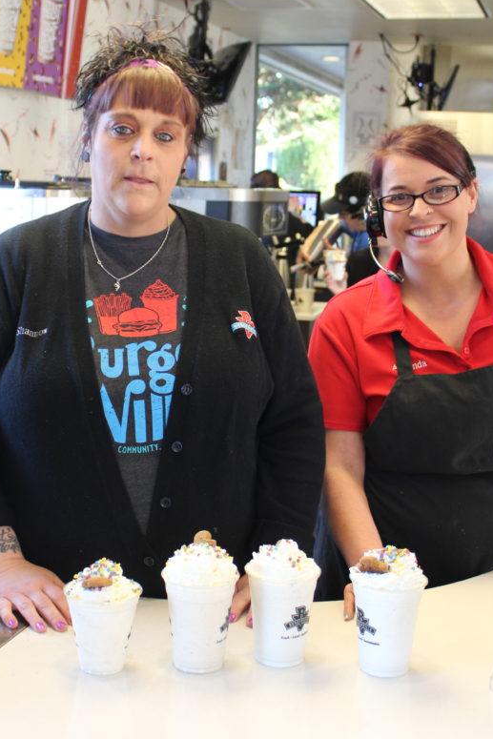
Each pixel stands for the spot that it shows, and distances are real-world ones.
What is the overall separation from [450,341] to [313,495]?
45 cm

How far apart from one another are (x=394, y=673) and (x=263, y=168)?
9.26 meters

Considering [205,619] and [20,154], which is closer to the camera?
[205,619]

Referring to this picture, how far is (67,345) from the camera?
5.13 feet

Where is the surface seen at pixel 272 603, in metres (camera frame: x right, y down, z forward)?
(0.03, 0.31, 1.29)

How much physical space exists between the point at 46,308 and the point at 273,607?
0.63 m

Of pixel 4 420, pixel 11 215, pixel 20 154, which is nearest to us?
pixel 4 420

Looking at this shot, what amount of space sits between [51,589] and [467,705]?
2.03 feet

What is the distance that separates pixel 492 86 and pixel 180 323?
31.2ft

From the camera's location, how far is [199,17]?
7.51 m

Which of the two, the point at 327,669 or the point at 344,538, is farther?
the point at 344,538

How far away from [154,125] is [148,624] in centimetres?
80

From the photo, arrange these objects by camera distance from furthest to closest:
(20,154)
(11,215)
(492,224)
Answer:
(20,154) → (492,224) → (11,215)

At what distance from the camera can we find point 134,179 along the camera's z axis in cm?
159

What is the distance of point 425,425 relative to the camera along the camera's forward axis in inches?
71.8

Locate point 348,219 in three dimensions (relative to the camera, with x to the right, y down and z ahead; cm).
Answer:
(59, -87, 556)

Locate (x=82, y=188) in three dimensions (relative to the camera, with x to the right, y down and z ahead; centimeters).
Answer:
(-54, -60, 314)

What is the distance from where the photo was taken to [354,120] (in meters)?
9.67

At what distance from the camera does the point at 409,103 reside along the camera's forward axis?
27.6 ft

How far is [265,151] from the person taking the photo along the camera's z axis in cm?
1010

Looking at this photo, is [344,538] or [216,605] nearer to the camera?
[216,605]

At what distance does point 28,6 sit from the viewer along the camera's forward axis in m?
5.03

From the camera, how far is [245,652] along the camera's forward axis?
1362 mm
